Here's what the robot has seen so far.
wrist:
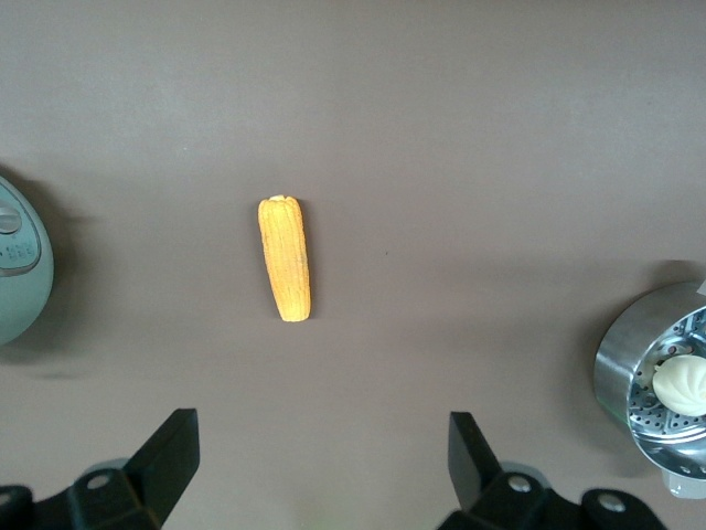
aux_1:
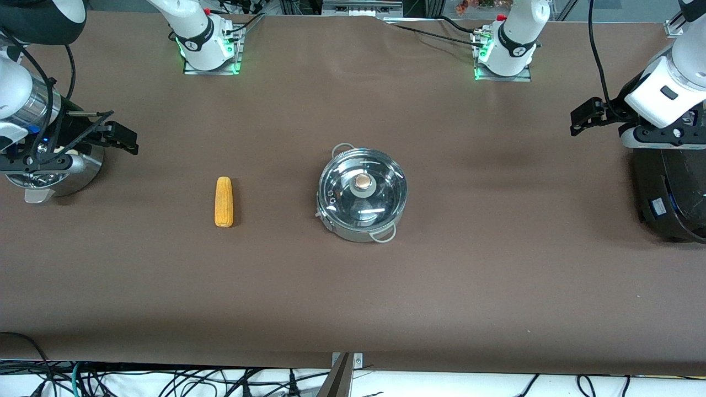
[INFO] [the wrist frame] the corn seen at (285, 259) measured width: 51mm
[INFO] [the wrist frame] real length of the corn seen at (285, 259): 153mm
